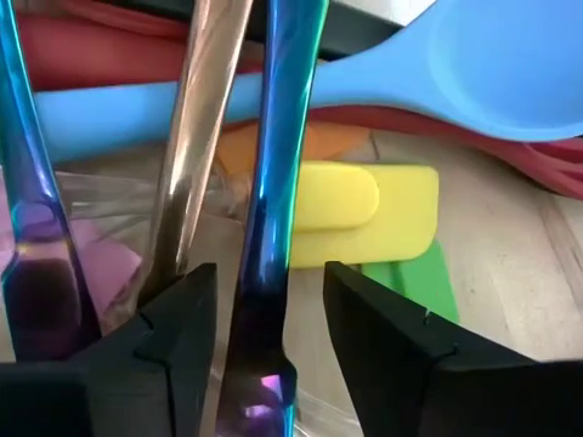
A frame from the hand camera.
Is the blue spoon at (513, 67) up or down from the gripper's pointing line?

up

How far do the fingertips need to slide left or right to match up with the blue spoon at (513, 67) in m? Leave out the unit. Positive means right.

0.072

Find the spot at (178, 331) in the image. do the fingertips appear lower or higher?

higher

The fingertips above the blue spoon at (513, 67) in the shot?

no

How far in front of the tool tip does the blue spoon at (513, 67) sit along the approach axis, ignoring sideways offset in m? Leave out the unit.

0.032

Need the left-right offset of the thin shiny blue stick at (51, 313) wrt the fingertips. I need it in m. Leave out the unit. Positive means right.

-0.055

